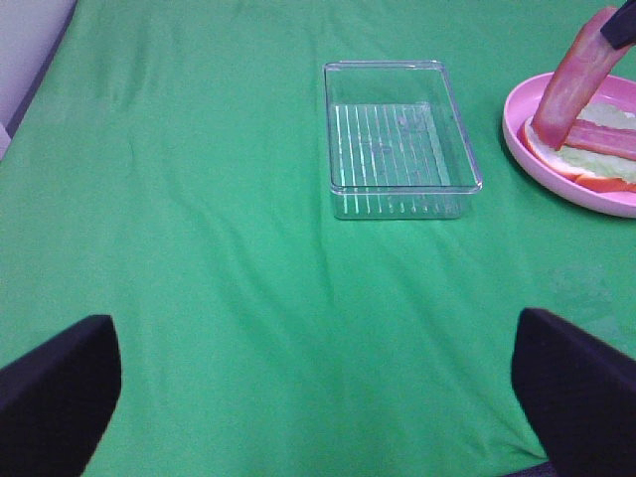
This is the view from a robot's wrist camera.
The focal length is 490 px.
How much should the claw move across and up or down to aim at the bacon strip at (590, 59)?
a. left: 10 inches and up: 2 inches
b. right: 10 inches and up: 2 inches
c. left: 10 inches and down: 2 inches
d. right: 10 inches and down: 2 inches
b
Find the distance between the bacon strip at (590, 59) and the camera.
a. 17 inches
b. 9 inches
a
